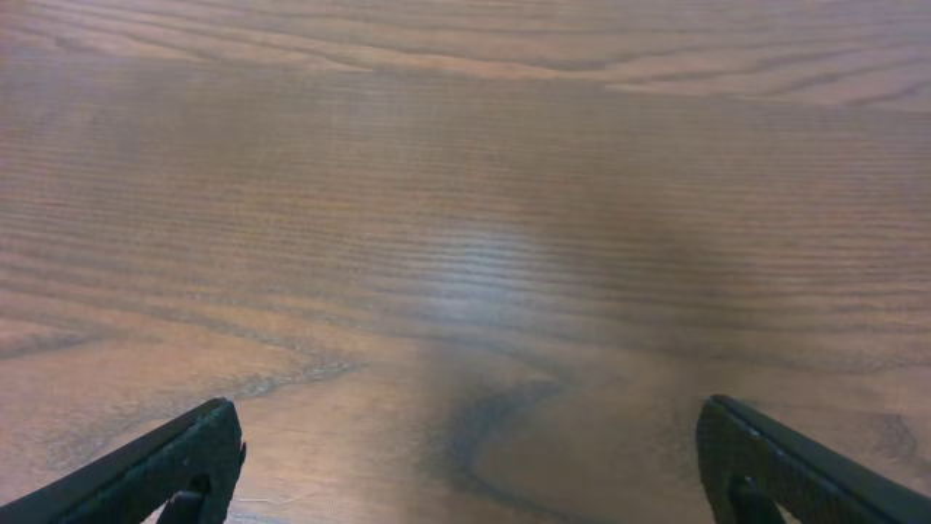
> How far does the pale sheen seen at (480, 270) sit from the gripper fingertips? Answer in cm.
approx 12.6 cm
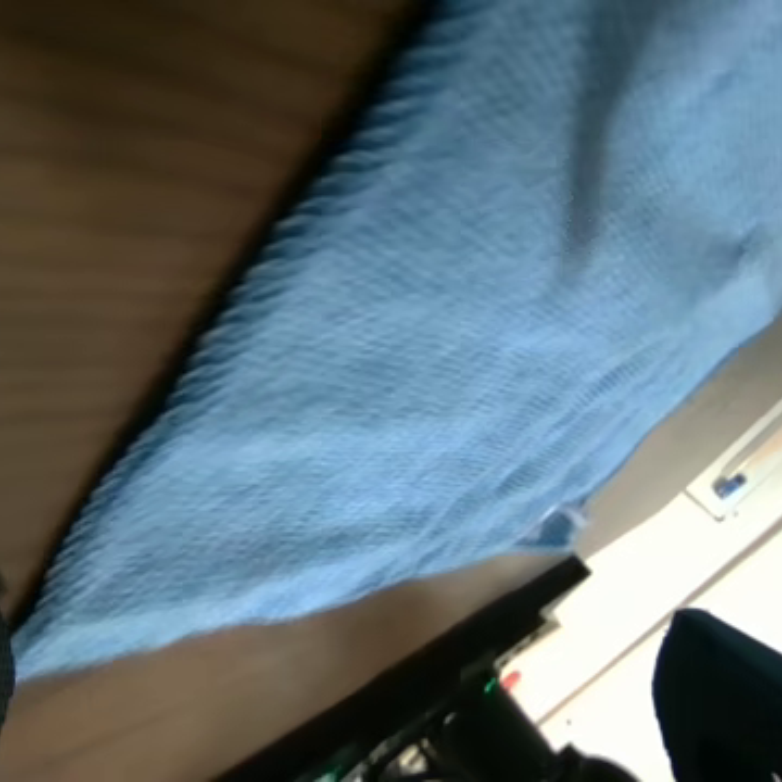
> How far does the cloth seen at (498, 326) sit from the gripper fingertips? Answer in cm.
approx 7.3 cm
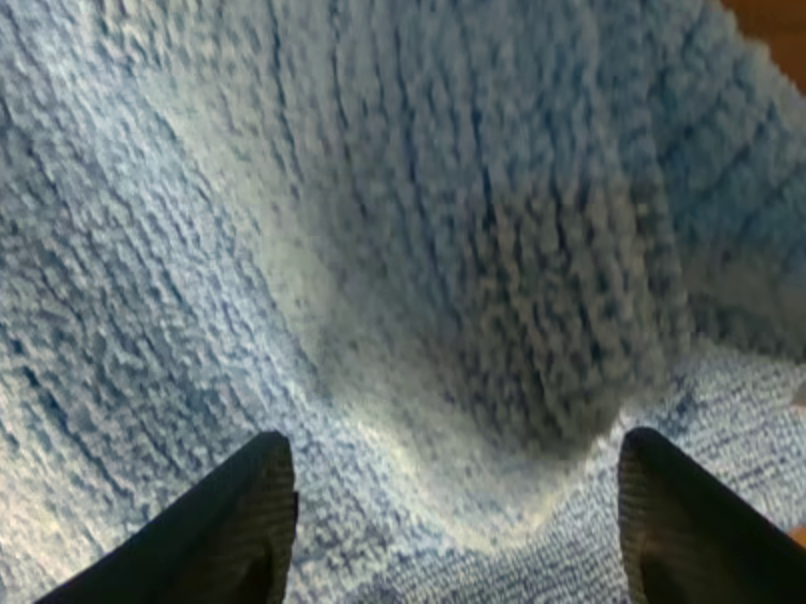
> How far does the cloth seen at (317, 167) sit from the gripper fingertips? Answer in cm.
approx 5.3 cm
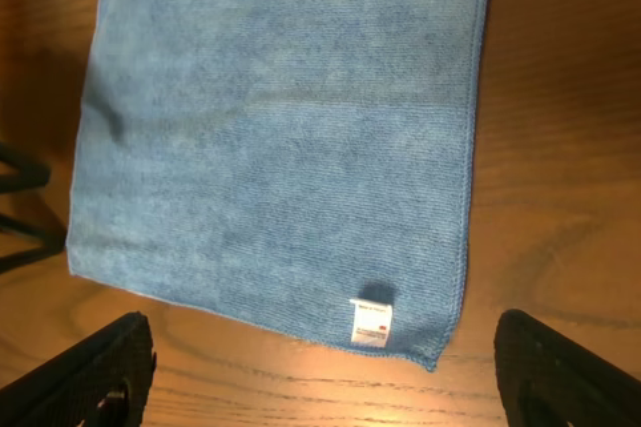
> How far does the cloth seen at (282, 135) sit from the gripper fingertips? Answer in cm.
approx 19.3 cm
